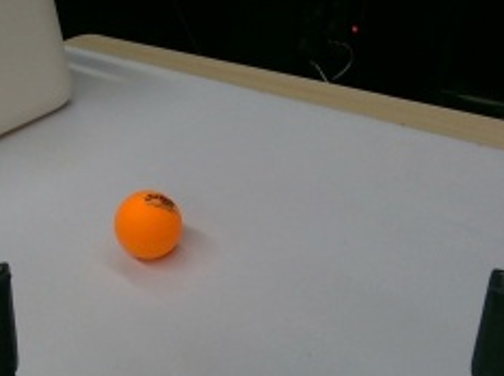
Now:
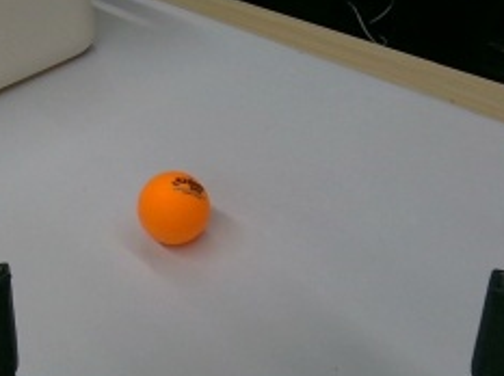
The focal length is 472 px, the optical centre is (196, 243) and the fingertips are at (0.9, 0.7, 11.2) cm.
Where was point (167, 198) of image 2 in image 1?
[140, 212]
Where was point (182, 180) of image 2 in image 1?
[154, 196]
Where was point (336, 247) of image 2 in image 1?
[304, 252]
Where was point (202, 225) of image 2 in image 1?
[175, 239]
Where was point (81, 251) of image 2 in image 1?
[62, 272]
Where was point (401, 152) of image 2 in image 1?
[360, 168]
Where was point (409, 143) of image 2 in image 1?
[368, 160]
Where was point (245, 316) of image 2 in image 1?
[221, 317]
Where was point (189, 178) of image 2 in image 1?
[160, 195]
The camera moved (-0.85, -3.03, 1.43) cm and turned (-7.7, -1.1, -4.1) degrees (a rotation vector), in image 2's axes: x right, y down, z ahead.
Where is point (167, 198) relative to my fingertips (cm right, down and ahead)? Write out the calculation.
In image 1: (140, 212)
Lens distortion: small
With the camera's turn undone = (140, 212) rotated by (7.7, 1.1, 4.1) degrees = (153, 144)
Shift in y = 144 - 198 = -54 px
Pixels from centre = 144 - 243 = -99 px
Depth = (focal length * move down - pixels from centre * move ahead) / shift = (472 * (-3.03) - (-99) * 1.43) / (-54) = (-1430.16 - (-141.57)) / (-54) = -1288.59 / (-54) = 23.9 cm
Right of the camera = (x - centre x) * depth / focal length = (167 - 196) * 23.9 / 472 = -1.5 cm
Down from the camera = (y - centre y) * depth / focal length = (198 - 243) * 23.9 / 472 = -2.3 cm
Offset = (right, down, depth) - fingertips = (-1.5, -2.3, 23.9) - (0.9, 0.7, 11.2) = (-2.4, -3.0, 12.7) cm
Between the fingers? no
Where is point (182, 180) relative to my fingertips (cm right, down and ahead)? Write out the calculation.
In image 1: (154, 196)
Lens distortion: small
With the camera's turn undone = (154, 196) rotated by (7.7, 1.1, 4.1) degrees = (168, 128)
Shift in y = 128 - 180 = -52 px
Pixels from centre = 128 - 243 = -115 px
Depth = (focal length * move down - pixels from centre * move ahead) / shift = (472 * (-3.03) - (-115) * 1.43) / (-52) = (-1430.16 - (-164.45)) / (-52) = -1265.71 / (-52) = 24.3 cm
Right of the camera = (x - centre x) * depth / focal length = (182 - 196) * 24.3 / 472 = -0.7 cm
Down from the camera = (y - centre y) * depth / focal length = (180 - 243) * 24.3 / 472 = -3.2 cm
Offset = (right, down, depth) - fingertips = (-0.7, -3.2, 24.3) - (0.9, 0.7, 11.2) = (-1.6, -3.9, 13.1) cm
Between the fingers? no
